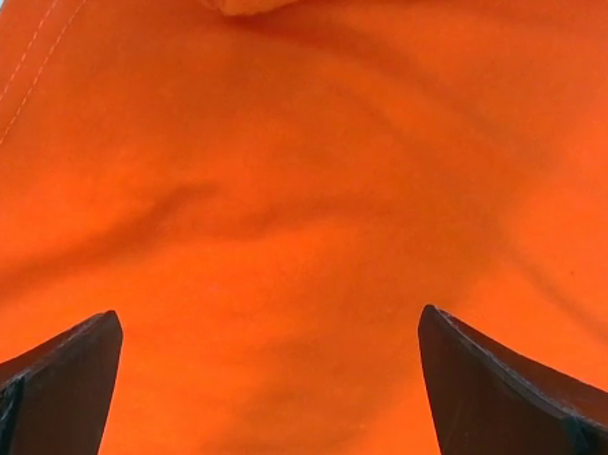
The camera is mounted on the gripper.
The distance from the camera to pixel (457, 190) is 21.4 centimeters.
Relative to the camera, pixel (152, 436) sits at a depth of 22.4 centimeters.
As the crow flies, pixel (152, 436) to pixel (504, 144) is 18.5 centimeters.
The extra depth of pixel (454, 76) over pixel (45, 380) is 10.1 centimeters.
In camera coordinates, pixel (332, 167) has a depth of 20.0 centimeters.
